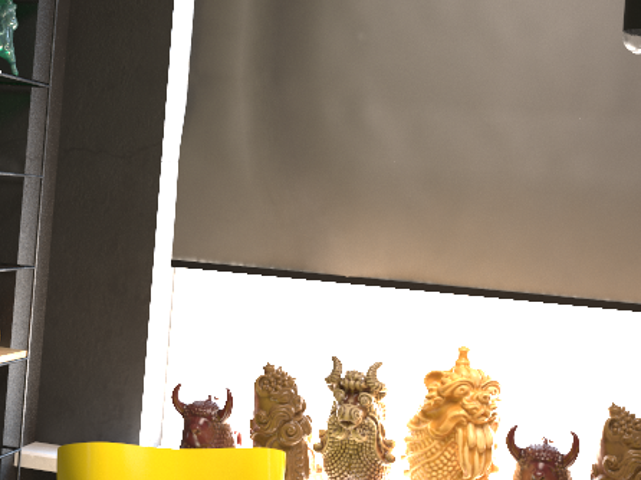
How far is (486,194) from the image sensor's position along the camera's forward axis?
15.2 feet

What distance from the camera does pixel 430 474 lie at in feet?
13.2

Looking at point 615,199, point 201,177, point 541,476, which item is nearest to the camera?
point 541,476

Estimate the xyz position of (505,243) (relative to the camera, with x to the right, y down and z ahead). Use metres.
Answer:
(0.65, 0.01, 4.63)

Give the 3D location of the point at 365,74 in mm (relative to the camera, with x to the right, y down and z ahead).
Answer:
(165, -613, 4707)

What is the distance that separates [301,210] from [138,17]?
993mm

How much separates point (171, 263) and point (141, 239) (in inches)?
6.1

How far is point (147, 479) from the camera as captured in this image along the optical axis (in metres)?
3.52

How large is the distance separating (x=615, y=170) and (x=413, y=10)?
914 millimetres

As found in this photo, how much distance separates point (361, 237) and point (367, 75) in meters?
0.60

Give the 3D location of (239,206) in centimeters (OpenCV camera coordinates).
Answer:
(-31, -13, 481)

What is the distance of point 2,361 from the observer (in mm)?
4444

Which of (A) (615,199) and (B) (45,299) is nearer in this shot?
(A) (615,199)

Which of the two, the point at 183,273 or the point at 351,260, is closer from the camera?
the point at 351,260

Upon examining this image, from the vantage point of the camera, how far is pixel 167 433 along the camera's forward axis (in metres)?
5.18

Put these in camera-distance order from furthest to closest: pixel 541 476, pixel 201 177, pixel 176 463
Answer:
pixel 201 177
pixel 541 476
pixel 176 463

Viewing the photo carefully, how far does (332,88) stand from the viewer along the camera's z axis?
4.72m

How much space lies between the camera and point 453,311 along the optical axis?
4.95 metres

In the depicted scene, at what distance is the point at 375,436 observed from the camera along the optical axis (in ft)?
13.4

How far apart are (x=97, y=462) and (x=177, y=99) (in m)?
1.94

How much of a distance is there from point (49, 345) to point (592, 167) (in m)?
2.17

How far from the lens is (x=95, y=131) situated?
4930 millimetres

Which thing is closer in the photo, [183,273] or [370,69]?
[370,69]
